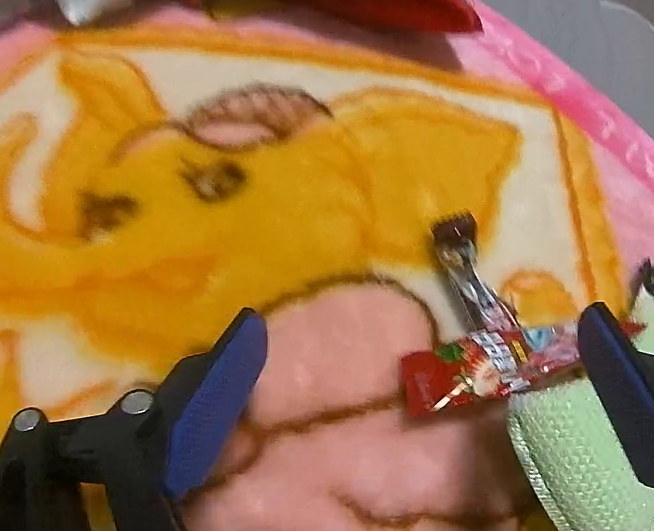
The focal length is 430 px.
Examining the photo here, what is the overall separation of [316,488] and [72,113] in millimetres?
210

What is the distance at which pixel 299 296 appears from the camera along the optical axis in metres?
0.17

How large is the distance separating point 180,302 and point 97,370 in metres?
0.04

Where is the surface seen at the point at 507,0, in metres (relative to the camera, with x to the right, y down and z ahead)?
(0.419, -0.642, 0.842)

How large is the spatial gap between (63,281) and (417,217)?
16.2 cm

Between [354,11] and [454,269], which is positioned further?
[354,11]

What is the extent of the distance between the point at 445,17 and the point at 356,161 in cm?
14.5

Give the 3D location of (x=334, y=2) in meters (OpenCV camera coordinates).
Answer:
(-0.002, -0.200, 0.291)

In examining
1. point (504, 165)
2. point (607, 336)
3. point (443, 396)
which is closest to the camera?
point (607, 336)

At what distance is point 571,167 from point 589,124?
9.0cm

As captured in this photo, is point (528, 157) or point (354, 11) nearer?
point (528, 157)

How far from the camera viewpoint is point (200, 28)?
0.851 ft

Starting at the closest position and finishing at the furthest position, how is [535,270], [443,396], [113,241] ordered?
[443,396]
[113,241]
[535,270]

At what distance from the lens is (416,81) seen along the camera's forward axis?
275mm

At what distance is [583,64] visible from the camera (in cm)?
74.0

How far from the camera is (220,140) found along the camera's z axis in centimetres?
20.6

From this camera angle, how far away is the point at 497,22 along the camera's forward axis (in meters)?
0.39

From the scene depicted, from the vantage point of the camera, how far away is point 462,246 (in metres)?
0.18

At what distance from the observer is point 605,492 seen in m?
0.11

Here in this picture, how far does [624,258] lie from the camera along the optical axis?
0.724 feet

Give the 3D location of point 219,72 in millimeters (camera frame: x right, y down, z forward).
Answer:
(-68, -111, 236)

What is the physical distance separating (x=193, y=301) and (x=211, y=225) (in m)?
0.04

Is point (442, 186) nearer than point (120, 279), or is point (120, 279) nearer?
point (120, 279)
